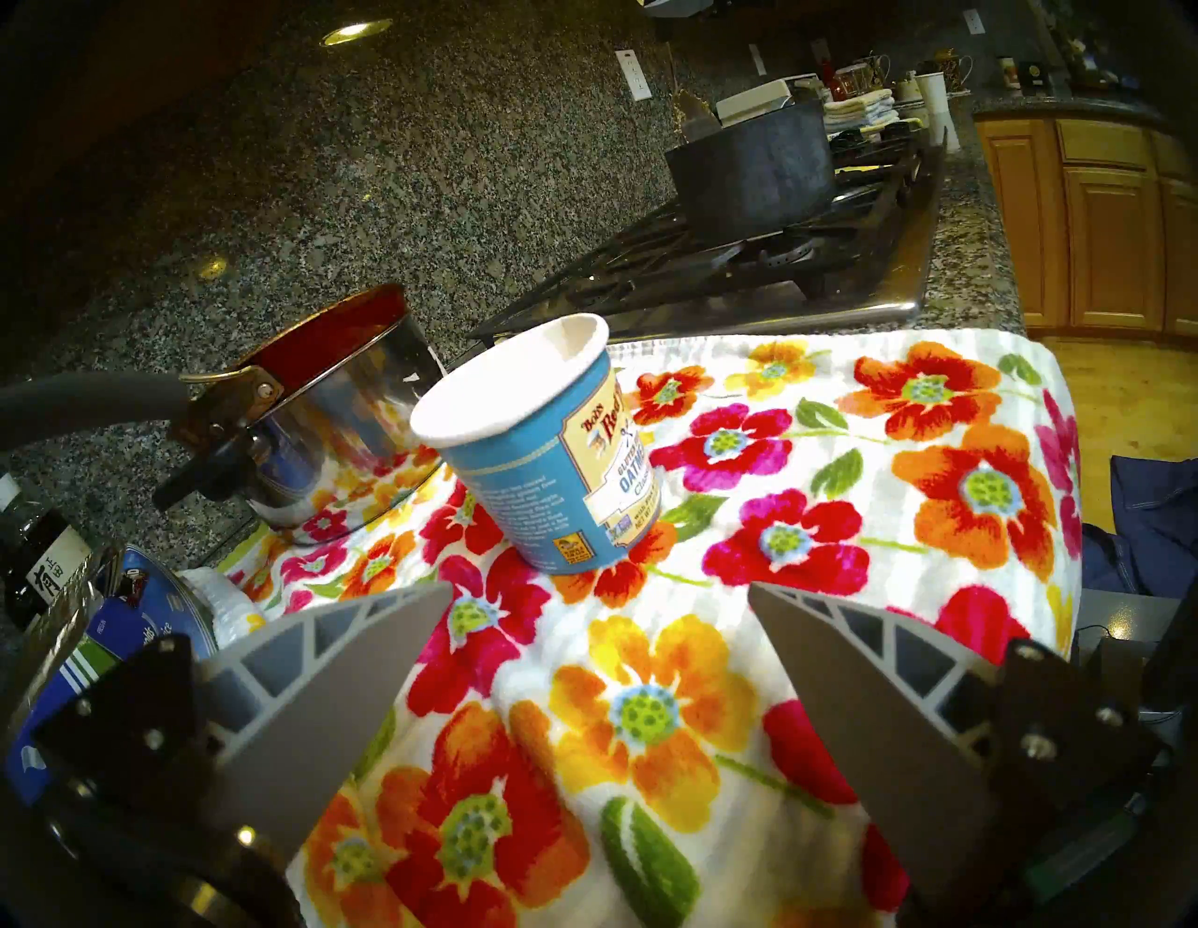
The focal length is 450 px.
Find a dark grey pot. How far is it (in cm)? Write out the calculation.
Position in the image: (759, 169)
Edge pixels: (738, 122), (776, 231)
Size in pixels = √((776 - 738)² + (231 - 122)²) = 115 px
Physical size ≈ 9.5 cm
Distance = focal length × physical size / size in pixels = 450 × 9.5 / 115 = 37.2 cm
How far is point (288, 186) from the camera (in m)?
0.460
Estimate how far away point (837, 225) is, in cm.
32.8
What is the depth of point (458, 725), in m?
0.151
